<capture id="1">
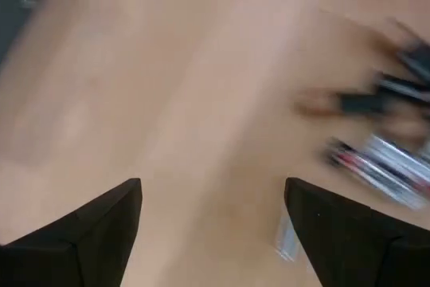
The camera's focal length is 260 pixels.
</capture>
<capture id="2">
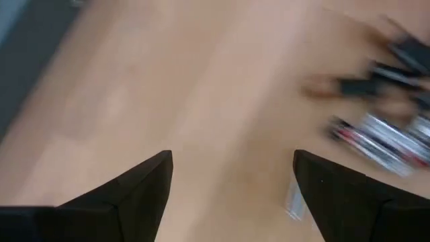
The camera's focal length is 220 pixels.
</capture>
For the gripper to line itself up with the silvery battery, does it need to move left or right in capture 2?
Right
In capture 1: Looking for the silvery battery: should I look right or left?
Right
